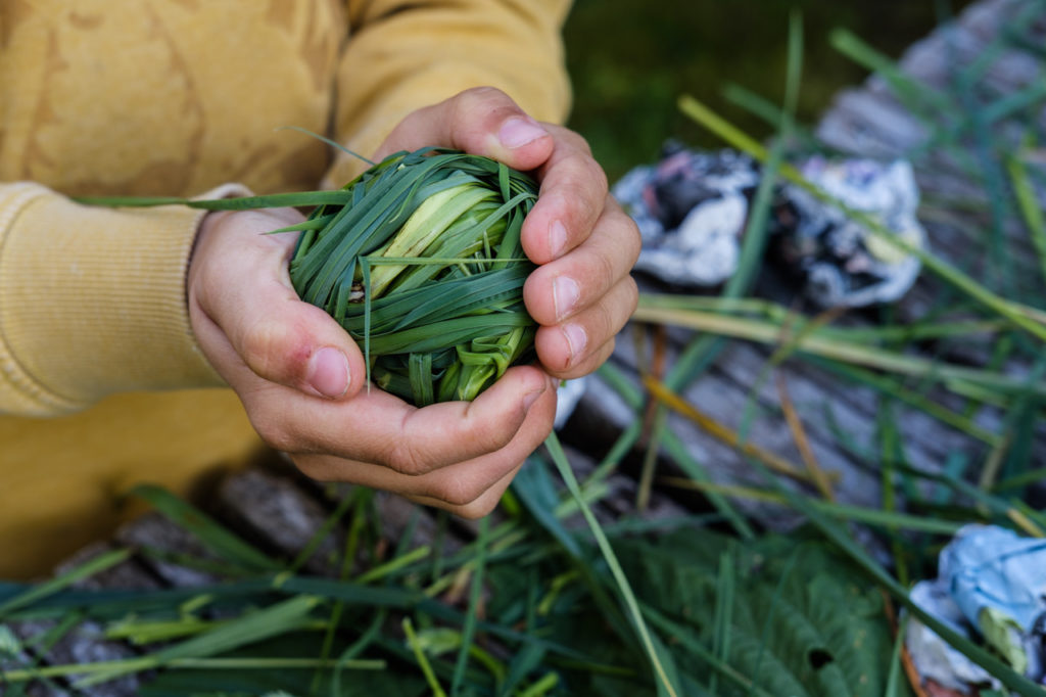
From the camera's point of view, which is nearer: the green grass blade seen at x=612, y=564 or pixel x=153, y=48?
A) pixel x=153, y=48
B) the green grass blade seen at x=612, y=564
B)

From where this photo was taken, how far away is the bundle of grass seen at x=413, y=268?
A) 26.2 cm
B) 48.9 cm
A)

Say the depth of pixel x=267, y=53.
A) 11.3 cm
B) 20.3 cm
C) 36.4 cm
C)

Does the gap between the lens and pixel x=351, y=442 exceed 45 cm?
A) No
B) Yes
A)

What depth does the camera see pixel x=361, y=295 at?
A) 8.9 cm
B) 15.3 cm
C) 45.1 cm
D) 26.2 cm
D)

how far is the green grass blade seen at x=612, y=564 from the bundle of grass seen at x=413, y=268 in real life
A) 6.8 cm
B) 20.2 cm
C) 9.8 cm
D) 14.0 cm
C)

